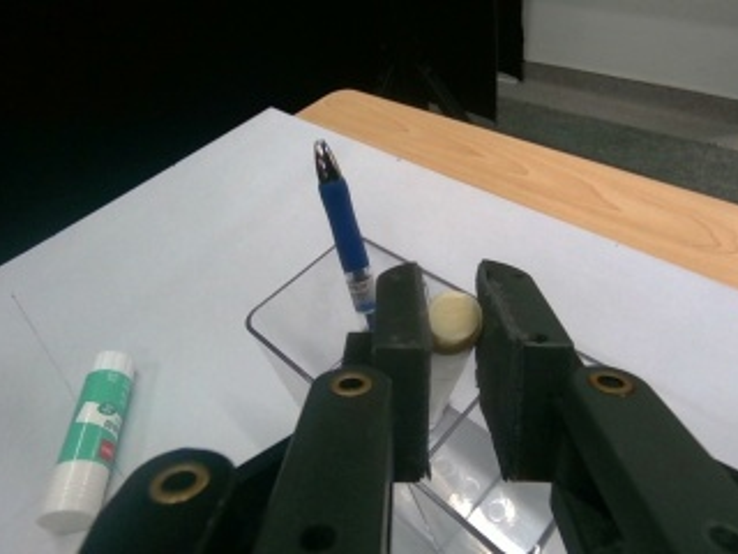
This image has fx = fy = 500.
**Question:** Check which of the surface at (56, 377) and the surface at (121, 144) is farther from the camera. Answer in a sentence.
**Answer:** Between the surface at (56, 377) and the surface at (121, 144), the greater distance from the camera belongs to the surface at (121, 144).

**Question:** Find the blue pen and give the pixel. Answer "can't see it" if you can't see it.
**Answer:** (344, 236)

